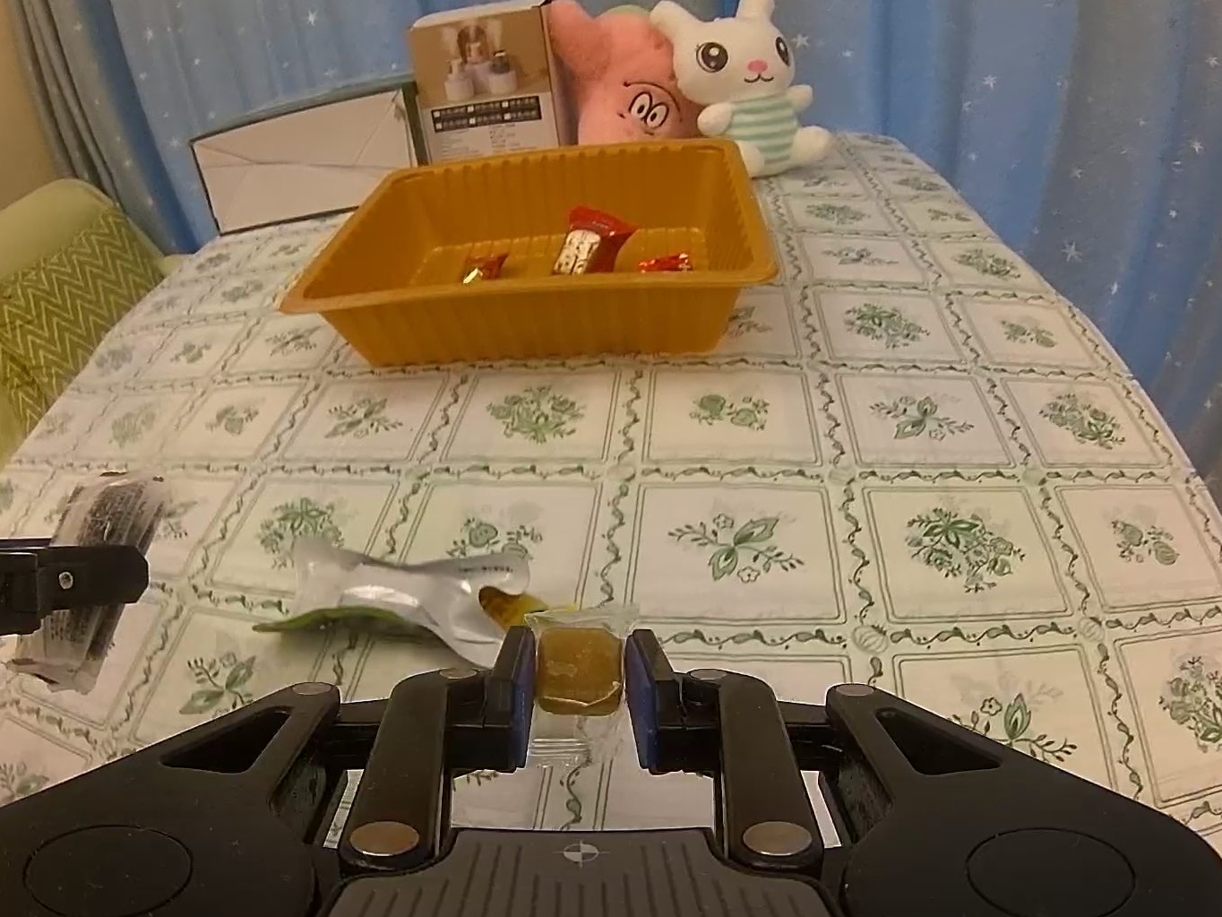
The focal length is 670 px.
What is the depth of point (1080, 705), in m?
0.188
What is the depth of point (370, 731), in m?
0.084
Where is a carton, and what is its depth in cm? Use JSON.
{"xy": [484, 64], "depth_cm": 54.0}
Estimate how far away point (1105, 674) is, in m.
0.193
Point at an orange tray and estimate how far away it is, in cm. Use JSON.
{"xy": [529, 319], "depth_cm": 35.2}
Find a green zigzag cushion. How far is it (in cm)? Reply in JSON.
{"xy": [41, 319], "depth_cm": 94.0}
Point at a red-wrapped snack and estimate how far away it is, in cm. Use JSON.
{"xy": [593, 243], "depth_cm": 40.0}
